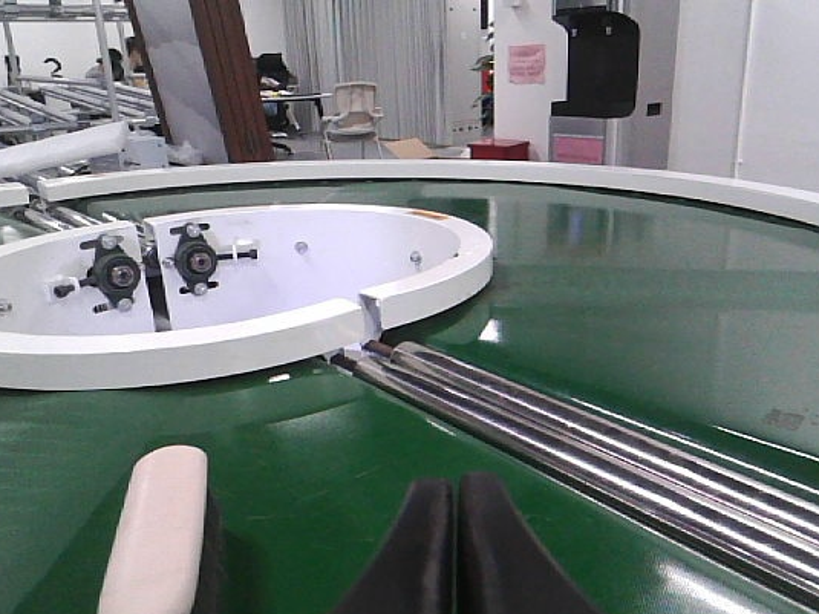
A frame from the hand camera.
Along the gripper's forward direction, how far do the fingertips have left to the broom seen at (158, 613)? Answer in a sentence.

The broom seen at (158, 613) lies ahead of the gripper tips, along the gripper axis, by 130 millimetres.

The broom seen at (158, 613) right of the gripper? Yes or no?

No

